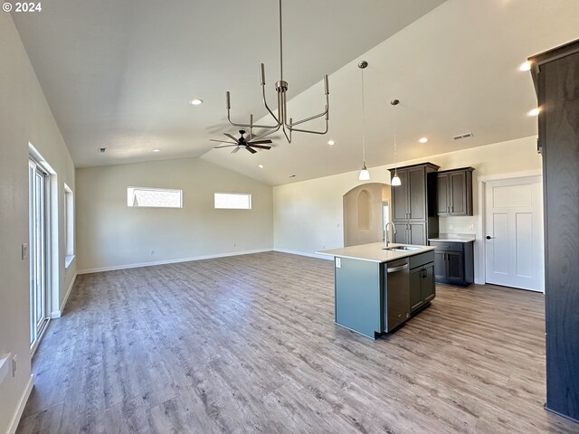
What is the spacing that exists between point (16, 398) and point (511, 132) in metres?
6.78

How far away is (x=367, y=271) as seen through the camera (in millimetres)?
2816

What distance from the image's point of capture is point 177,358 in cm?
250

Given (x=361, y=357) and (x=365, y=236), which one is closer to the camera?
(x=361, y=357)

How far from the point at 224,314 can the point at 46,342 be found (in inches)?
77.7

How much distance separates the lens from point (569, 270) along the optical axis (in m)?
1.66

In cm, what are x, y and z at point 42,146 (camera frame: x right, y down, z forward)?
(-256, -73, 259)

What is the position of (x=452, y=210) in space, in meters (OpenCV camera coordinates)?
(3.28, -0.14, 5.04)

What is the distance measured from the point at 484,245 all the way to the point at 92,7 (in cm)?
637

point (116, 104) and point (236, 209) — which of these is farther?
point (236, 209)

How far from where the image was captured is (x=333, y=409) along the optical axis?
1.79 meters

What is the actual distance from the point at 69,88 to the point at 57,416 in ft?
9.39

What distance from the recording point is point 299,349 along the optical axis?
8.59 ft

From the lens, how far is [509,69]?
2.96 meters

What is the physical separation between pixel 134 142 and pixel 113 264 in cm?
382

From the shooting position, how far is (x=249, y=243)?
9.66m

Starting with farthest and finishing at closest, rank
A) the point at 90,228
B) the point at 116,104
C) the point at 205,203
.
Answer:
1. the point at 205,203
2. the point at 90,228
3. the point at 116,104

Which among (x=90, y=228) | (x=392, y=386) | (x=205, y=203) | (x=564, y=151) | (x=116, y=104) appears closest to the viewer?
(x=564, y=151)

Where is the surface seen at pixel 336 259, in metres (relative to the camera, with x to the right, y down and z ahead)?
(0.59, 0.53, 3.12)

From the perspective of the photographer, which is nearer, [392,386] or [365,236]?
[392,386]

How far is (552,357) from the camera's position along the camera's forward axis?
68.4 inches

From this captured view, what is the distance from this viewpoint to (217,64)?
2596mm

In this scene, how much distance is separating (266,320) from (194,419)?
1.69m
